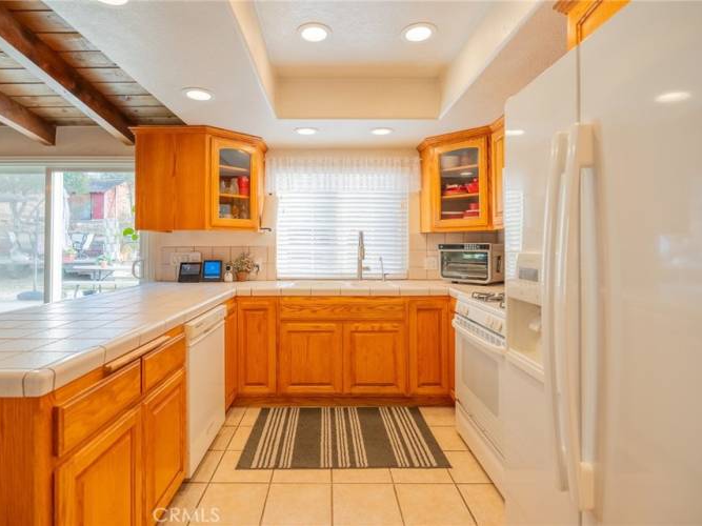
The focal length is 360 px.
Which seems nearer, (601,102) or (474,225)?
(601,102)

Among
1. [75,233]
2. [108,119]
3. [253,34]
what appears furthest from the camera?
[75,233]

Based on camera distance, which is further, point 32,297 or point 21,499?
point 32,297

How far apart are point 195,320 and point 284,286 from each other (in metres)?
0.94

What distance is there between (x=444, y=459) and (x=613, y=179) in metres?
1.79

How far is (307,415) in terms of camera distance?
250 centimetres

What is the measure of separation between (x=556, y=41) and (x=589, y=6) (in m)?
0.58

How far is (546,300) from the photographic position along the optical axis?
0.86 meters

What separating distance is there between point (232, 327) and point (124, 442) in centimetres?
132

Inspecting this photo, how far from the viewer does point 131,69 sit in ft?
5.98

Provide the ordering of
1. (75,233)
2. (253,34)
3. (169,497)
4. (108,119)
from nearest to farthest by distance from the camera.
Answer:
(169,497) < (253,34) < (108,119) < (75,233)

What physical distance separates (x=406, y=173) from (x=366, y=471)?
2372 mm

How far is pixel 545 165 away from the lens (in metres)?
0.96

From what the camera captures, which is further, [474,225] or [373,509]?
[474,225]

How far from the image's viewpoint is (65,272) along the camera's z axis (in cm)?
299

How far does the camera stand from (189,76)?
1.90 metres

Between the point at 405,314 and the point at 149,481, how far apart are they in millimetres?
1830

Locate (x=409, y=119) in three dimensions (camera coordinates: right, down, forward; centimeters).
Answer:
(42, -103, 257)

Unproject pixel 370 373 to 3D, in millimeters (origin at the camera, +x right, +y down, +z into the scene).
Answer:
(140, 815, 2620)

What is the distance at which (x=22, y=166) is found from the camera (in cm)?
296

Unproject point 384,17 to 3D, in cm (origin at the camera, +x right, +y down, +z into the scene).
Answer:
(17, -131, 190)

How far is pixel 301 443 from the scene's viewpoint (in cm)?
212

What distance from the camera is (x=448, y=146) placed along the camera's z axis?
295 cm
